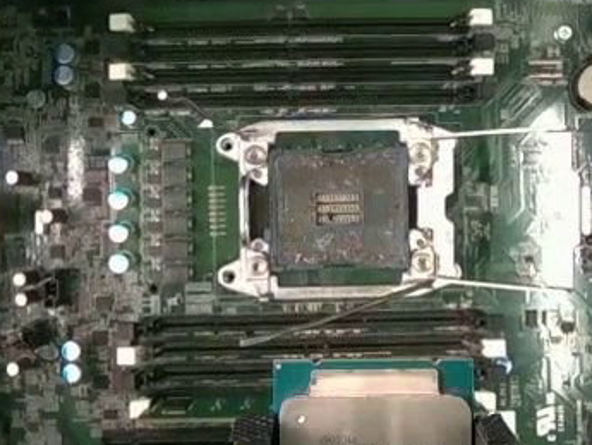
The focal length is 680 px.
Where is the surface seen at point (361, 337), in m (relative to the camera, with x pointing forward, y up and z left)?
(0.290, -0.048, -0.028)

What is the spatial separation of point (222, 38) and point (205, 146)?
0.047 meters

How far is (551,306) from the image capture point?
0.953ft

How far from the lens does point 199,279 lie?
0.294m

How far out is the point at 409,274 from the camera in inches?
11.31

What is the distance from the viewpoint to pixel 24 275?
11.23 inches

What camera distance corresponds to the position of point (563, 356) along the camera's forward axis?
0.291 metres

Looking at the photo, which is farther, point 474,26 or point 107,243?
point 107,243

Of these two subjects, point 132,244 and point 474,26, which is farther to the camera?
point 132,244

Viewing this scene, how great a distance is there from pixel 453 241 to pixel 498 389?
6.6 centimetres

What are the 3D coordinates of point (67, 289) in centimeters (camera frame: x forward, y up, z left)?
(29.6, -2.8, 9.6)

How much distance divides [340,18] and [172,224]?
0.112m

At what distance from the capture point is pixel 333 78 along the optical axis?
28.7 cm

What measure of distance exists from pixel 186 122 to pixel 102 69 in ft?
0.140

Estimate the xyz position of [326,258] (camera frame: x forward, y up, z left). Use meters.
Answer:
(0.289, -0.015, -0.013)

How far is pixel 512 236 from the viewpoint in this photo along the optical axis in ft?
0.950

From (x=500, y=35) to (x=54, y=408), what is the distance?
24.9 centimetres

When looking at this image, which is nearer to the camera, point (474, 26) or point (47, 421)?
point (474, 26)

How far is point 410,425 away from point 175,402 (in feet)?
0.537

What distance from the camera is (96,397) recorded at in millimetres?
298

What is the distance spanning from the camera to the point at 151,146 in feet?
0.959
